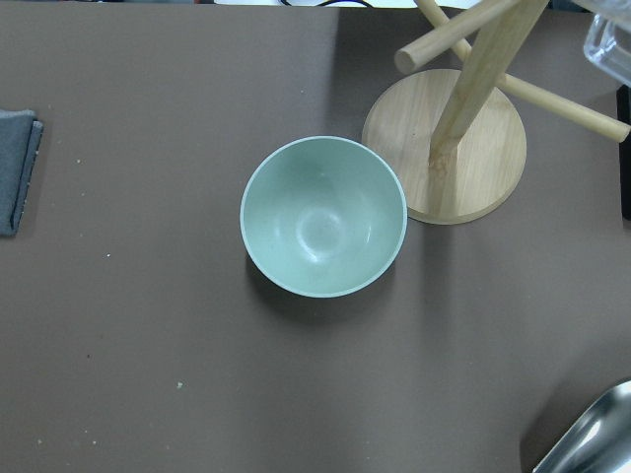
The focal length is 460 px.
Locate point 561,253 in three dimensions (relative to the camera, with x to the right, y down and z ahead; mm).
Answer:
(217, 17, 404)

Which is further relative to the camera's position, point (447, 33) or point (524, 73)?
point (524, 73)

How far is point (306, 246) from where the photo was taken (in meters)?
0.408

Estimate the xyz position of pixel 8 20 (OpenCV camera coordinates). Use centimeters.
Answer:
(-33.1, -23.1, 48.6)

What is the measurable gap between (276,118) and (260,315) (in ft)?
0.623

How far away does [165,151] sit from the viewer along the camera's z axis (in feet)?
1.460

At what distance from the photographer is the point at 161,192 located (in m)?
0.437

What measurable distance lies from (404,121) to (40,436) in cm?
43.3

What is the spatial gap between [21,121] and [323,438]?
41.5cm

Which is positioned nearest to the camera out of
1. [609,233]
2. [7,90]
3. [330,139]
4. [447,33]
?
[447,33]

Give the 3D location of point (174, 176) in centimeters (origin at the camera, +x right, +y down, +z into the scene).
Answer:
(-13.8, -5.6, 44.0)

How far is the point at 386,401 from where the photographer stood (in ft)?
1.275

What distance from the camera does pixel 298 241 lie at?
40.8 cm

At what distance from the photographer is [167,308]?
0.415m

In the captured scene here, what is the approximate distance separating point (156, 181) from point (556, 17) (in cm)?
42.5

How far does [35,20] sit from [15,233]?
0.763ft

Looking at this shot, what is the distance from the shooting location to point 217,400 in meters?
0.397

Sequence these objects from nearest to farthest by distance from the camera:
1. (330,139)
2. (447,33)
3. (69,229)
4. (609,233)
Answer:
1. (447,33)
2. (330,139)
3. (609,233)
4. (69,229)

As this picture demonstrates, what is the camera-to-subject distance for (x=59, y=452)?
0.396 m

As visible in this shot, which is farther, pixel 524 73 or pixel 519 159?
pixel 524 73

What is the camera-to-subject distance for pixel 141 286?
0.421 m

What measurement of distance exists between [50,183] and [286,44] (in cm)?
27.0
